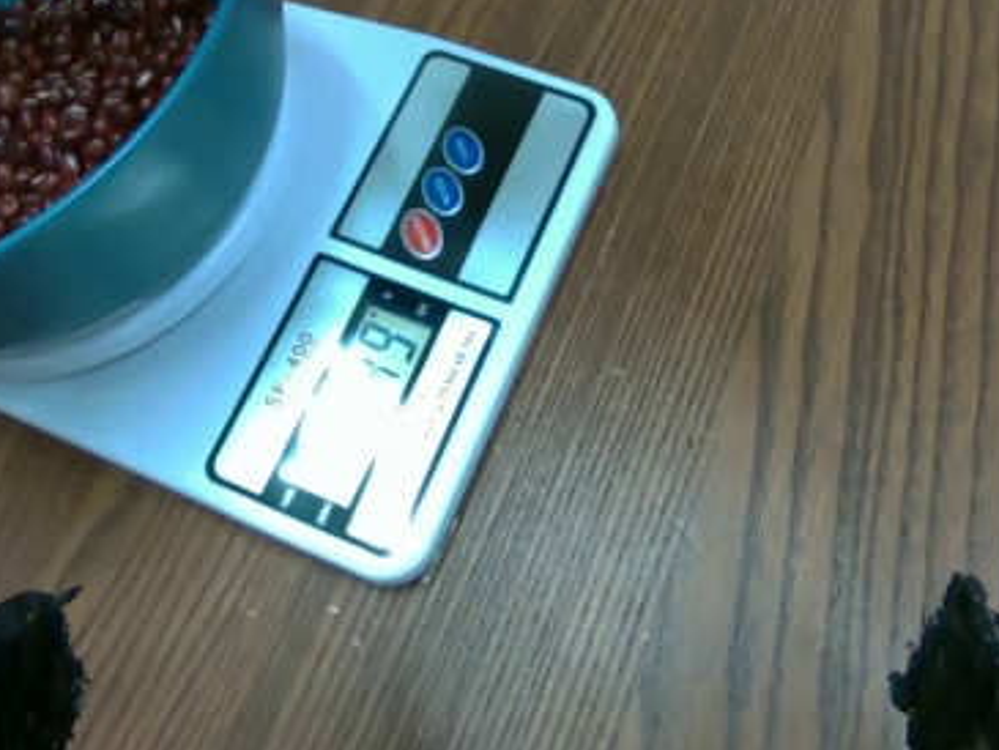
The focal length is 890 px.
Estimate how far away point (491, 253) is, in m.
0.245
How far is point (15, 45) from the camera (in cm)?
26.1
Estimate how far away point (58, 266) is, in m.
0.178
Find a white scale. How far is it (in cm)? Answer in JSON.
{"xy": [294, 387], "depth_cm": 23.6}
